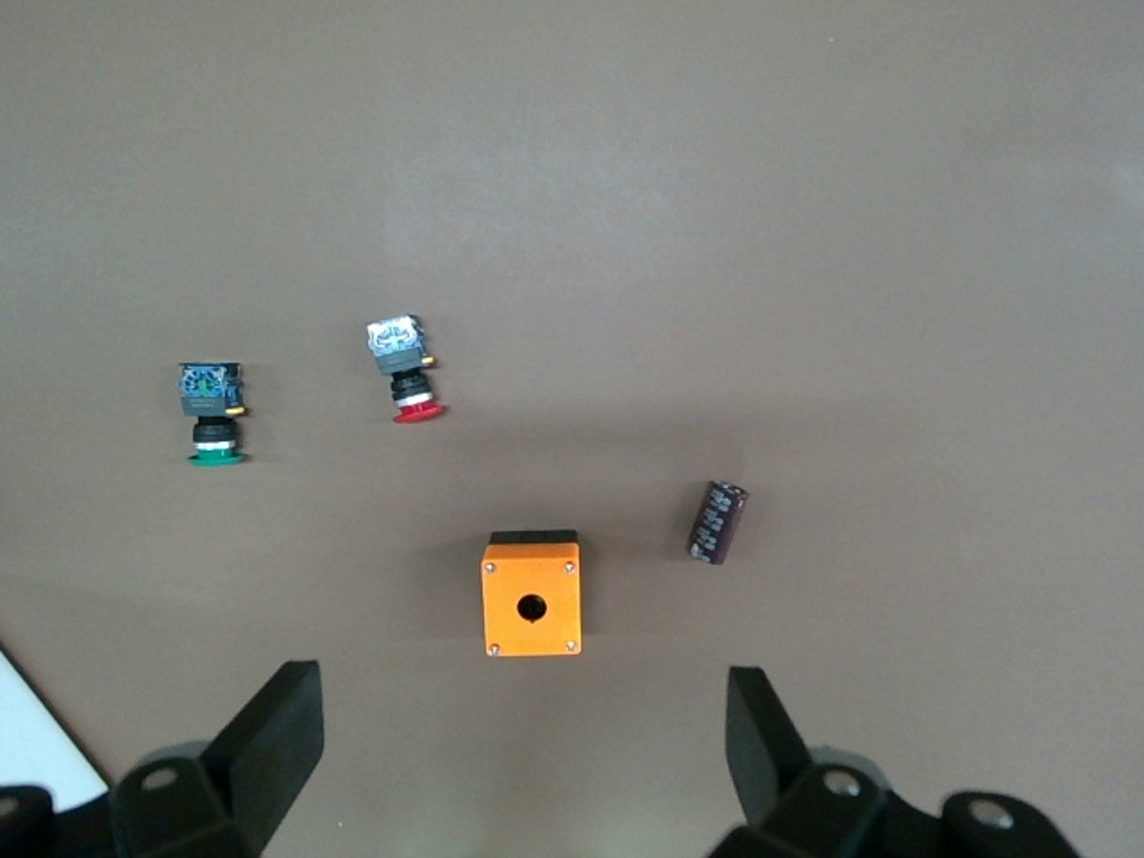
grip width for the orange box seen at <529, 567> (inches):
2.8
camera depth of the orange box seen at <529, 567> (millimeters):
512
